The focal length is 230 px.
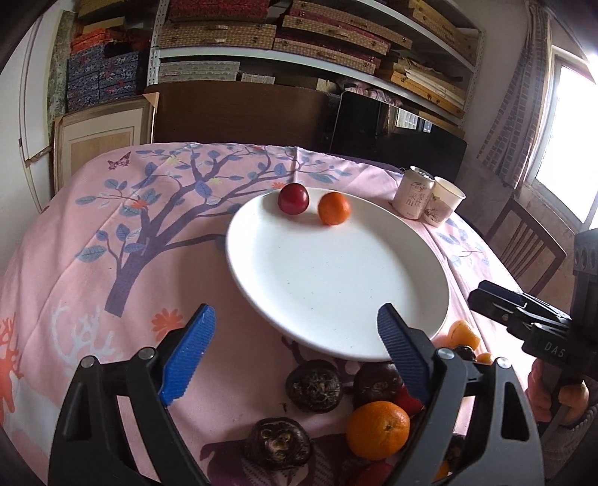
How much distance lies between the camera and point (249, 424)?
124 mm

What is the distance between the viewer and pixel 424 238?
0.36 metres

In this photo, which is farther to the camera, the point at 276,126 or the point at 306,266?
the point at 276,126

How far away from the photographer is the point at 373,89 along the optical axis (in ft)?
3.36

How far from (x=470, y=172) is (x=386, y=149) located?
723 mm

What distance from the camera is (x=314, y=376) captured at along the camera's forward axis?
14.1 cm

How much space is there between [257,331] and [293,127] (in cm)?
105.2

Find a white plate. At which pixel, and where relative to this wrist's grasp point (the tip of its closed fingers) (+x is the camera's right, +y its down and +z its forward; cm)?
[336,283], offset (4.3, 0.5, 10.6)

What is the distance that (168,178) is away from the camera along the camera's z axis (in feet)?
1.09

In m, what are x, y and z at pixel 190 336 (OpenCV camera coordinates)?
(-0.044, 0.038, 0.085)

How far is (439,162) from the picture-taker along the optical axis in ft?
3.90

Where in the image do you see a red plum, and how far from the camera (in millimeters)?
(293,199), 285 millimeters

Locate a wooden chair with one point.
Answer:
[523, 246]

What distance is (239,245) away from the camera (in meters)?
0.22

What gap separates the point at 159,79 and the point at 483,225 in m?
2.06

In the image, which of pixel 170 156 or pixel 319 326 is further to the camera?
pixel 170 156

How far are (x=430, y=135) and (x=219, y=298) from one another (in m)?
1.42

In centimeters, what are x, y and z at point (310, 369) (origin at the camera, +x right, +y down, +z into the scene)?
(1.0, 8.7, 14.6)

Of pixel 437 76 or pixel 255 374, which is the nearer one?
pixel 255 374

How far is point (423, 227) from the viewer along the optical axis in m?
0.39
